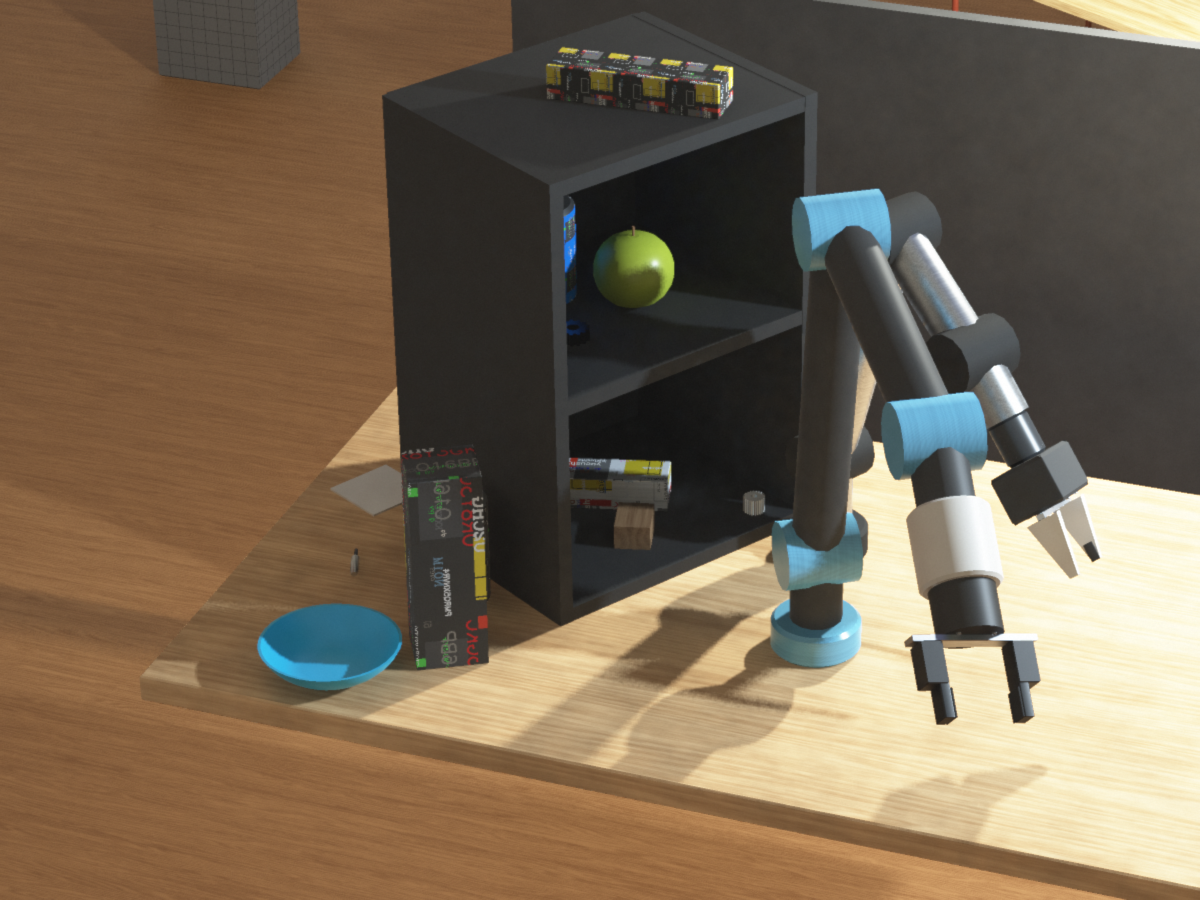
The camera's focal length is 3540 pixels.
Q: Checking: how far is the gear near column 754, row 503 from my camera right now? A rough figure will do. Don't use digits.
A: twelve feet
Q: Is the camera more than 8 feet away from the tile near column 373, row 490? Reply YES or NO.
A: YES
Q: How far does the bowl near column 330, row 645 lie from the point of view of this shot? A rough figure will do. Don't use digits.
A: twelve feet
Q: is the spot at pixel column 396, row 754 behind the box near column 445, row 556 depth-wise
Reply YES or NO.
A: YES
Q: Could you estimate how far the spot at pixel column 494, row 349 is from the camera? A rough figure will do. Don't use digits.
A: twelve feet
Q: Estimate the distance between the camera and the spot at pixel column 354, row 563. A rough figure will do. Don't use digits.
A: twelve feet
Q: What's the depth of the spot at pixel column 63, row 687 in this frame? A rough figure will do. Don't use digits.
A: sixteen feet
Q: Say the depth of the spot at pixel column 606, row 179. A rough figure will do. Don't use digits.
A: eleven feet
